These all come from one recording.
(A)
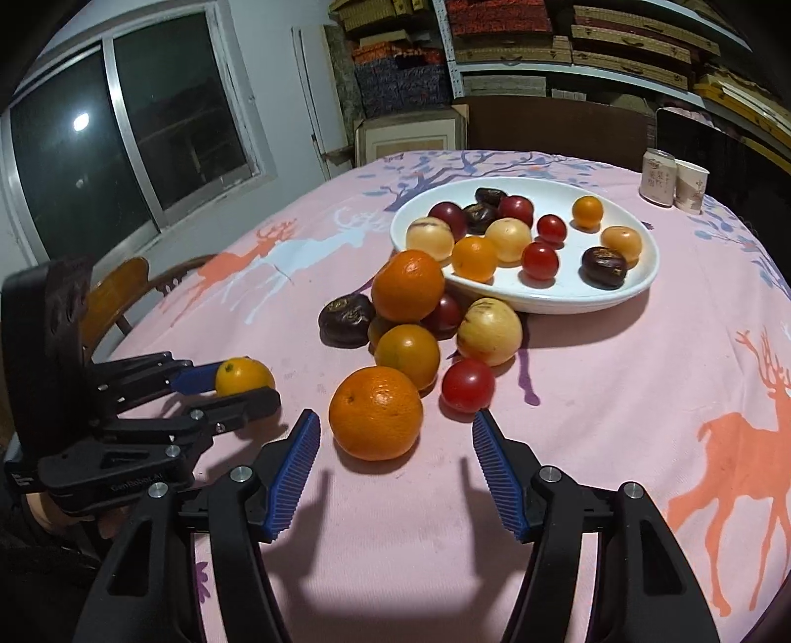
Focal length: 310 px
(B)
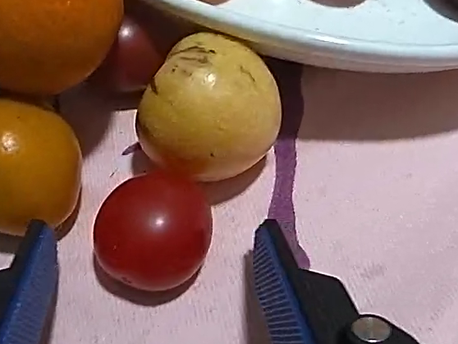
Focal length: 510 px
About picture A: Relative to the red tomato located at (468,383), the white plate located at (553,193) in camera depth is farther.
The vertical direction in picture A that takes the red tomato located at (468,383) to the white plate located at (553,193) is up.
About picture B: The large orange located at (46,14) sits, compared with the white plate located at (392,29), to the left in the photo.
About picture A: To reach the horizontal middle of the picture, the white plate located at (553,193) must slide left.
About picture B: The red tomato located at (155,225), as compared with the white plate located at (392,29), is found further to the left in the image.
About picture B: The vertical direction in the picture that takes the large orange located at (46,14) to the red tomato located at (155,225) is down.
